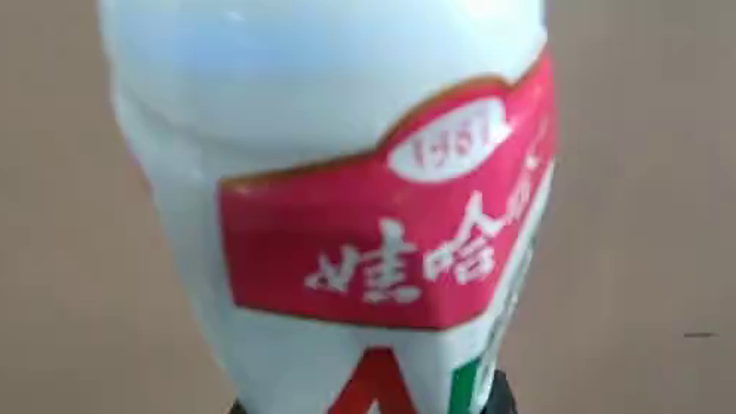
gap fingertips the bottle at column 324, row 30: 123 millimeters
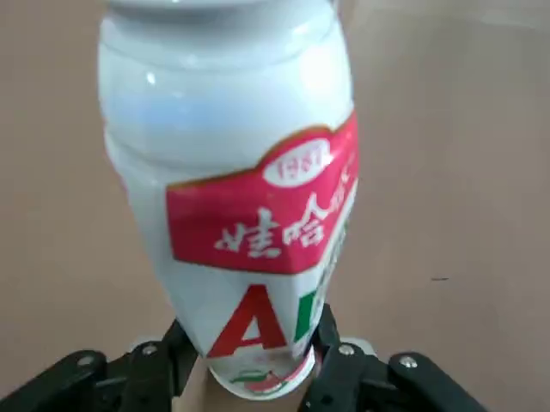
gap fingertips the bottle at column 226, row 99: 125 millimeters
